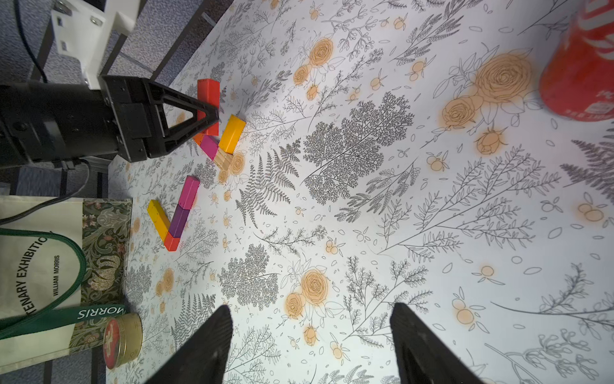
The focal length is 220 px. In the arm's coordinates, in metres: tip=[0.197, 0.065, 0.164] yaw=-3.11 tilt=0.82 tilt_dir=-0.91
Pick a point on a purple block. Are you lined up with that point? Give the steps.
Purple block: at (180, 218)
Going straight down, the gripper lands at: (391, 268)
Error right in the picture ≈ -0.403 m
Error up in the picture ≈ 0.059 m
Picture right, in the arm's axes = (cos(yaw), sin(yaw)) = (cos(-3.11), sin(-3.11)) = (-1.000, -0.032)
Picture up, in the arm's axes = (-sin(yaw), cos(yaw)) = (0.032, -1.000)
Move = error right * picture right + error up * picture up = -0.403 * (-1.000, -0.032) + 0.059 * (0.032, -1.000) = (0.405, -0.046) m
Target = tip + move = (0.197, 0.065) + (0.405, -0.046) = (0.602, 0.019) m
Length of the move = sqrt(0.405^2 + (-0.046)^2) = 0.408 m
Lined up (within 0.02 m)? 0.408 >= 0.02, so no
